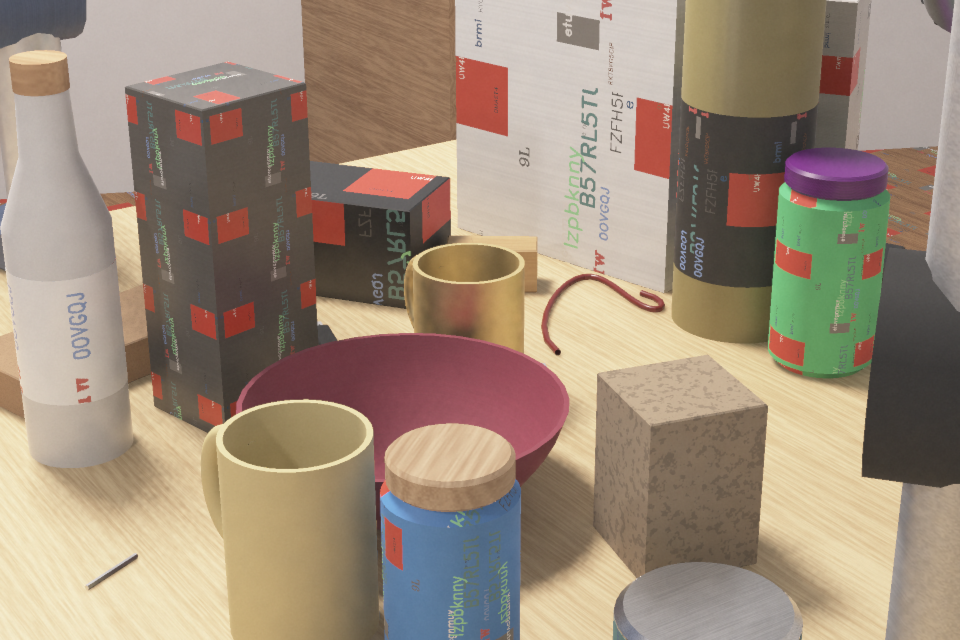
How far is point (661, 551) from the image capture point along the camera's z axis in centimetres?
82.3

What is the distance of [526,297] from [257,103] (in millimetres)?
315

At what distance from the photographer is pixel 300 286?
0.98m

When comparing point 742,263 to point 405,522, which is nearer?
point 405,522

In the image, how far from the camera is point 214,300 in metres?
0.94

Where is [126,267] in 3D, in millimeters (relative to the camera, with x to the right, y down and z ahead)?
(-261, -39, 1226)

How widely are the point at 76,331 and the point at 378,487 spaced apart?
0.694ft

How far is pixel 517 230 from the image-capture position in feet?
4.12

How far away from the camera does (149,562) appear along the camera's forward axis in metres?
0.85

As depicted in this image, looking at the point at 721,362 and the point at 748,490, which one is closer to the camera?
the point at 748,490

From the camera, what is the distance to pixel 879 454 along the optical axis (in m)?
0.59

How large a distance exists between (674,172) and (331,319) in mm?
257

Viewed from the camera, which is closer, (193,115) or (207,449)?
(207,449)

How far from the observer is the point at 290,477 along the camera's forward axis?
2.397 ft

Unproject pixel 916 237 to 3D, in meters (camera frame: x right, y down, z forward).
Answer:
(0.879, -0.166, 3.343)

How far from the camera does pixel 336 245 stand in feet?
3.78

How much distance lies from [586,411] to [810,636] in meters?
0.26
